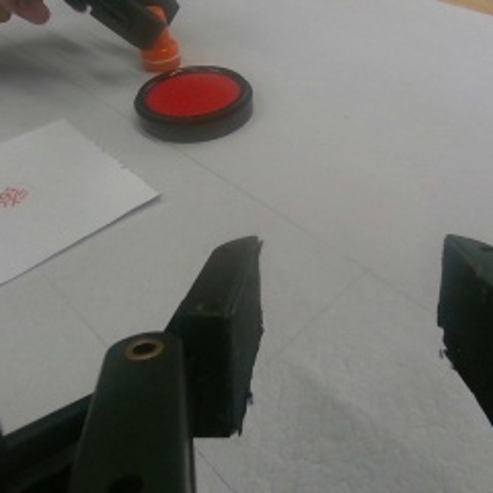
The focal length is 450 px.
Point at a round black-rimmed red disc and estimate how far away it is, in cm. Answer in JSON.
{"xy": [192, 103], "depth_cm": 25.6}
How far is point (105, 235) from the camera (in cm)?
19.9
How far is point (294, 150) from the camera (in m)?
0.243
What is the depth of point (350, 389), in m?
0.149
